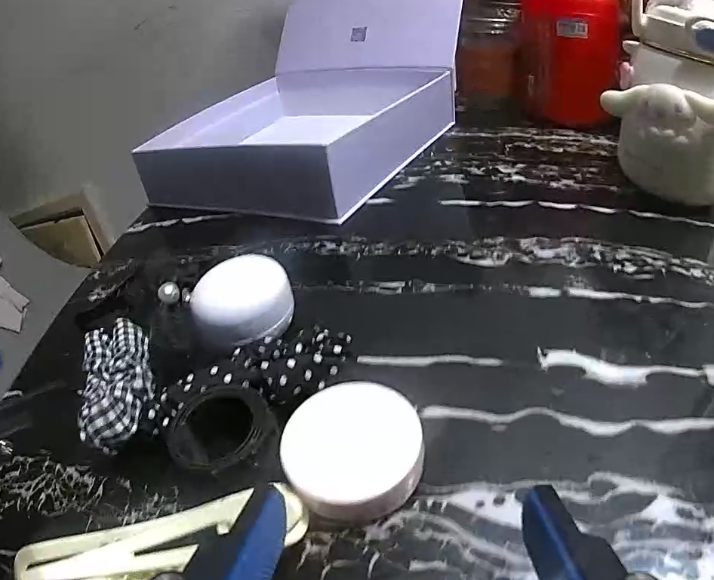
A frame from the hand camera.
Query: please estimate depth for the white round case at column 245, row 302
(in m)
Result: 0.208 m
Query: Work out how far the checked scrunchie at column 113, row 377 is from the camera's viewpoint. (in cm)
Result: 20.0 cm
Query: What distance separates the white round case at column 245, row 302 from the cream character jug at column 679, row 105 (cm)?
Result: 28.4 cm
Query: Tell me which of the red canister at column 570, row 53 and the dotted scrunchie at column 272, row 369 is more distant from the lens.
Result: the red canister
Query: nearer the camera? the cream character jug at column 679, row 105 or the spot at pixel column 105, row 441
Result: the spot at pixel column 105, row 441
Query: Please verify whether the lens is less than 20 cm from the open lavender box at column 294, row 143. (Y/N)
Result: N
